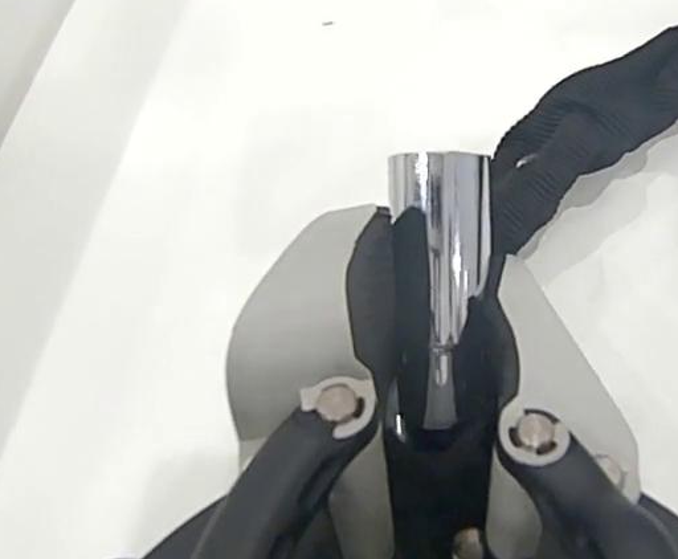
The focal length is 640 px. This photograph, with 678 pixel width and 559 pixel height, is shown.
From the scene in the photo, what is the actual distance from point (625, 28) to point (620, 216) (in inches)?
2.45

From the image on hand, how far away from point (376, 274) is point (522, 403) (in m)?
0.034

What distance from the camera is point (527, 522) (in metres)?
0.082

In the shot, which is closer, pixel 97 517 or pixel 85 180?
pixel 97 517

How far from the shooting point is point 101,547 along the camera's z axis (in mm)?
136

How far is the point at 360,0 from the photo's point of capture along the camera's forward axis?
0.185 meters

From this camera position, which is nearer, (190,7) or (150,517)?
(150,517)

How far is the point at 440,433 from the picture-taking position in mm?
105

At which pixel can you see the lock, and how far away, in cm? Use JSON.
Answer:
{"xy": [437, 228], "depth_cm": 11.2}

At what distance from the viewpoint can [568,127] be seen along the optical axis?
0.454 feet

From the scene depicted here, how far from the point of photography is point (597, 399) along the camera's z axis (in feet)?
0.296

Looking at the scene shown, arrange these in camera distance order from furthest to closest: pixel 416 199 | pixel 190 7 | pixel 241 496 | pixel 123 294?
pixel 190 7 → pixel 123 294 → pixel 416 199 → pixel 241 496

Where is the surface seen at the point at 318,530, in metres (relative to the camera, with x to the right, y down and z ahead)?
(-0.003, 0.032, 0.083)

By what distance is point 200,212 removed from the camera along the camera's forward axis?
0.164 metres

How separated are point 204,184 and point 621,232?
10.4cm

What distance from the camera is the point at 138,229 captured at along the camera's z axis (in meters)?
0.164

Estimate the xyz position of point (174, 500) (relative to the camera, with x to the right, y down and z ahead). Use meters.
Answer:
(-0.034, 0.045, 0.137)
